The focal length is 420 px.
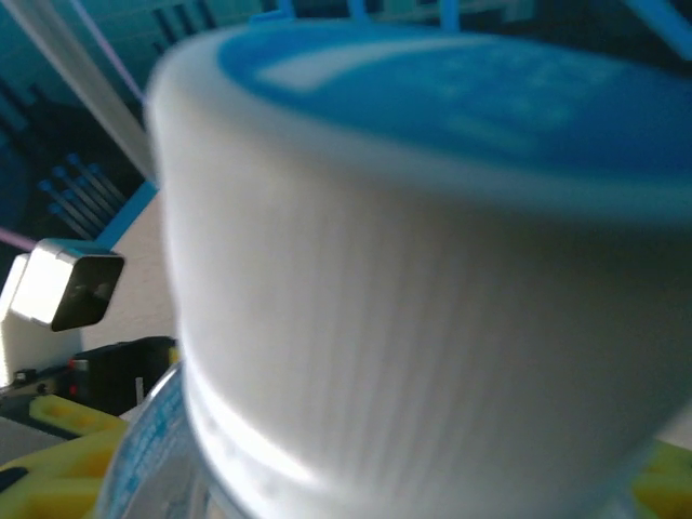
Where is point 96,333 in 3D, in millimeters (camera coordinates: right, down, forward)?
(-393, 109, 658)

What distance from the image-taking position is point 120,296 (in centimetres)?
69.7

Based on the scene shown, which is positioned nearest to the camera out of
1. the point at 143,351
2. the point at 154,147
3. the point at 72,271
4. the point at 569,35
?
the point at 72,271

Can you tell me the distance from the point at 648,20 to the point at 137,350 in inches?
23.22

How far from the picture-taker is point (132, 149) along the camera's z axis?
884 millimetres

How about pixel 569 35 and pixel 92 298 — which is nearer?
pixel 92 298

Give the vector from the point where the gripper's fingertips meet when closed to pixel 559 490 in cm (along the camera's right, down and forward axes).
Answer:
(2.8, -0.3, -3.4)

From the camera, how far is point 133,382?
10.32 inches

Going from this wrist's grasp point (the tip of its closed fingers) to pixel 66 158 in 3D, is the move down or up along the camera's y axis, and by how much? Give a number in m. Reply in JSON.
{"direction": "up", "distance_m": 0.230}

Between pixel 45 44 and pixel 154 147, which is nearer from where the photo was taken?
pixel 45 44

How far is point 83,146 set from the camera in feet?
2.64

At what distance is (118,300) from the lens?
692 millimetres

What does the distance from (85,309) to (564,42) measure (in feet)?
1.84

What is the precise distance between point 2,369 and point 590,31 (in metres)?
0.61

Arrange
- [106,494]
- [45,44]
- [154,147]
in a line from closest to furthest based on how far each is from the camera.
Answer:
[106,494], [45,44], [154,147]

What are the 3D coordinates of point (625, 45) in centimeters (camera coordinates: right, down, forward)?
(31.8, -25.0, 48.0)

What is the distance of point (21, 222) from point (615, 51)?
3.016 ft

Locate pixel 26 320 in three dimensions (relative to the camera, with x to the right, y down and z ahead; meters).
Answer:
(-0.160, 0.028, 0.209)

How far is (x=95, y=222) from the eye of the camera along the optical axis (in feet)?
2.75

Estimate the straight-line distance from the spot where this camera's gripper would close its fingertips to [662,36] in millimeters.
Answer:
579

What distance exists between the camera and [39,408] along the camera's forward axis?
0.577ft

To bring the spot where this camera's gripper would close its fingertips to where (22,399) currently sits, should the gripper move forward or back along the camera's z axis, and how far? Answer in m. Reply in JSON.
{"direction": "forward", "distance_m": 0.093}

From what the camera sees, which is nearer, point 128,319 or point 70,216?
point 128,319

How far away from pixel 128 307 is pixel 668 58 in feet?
2.63

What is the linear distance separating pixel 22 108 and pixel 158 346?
0.68 m

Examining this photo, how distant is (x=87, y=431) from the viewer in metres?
0.17

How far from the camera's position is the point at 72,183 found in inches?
31.16
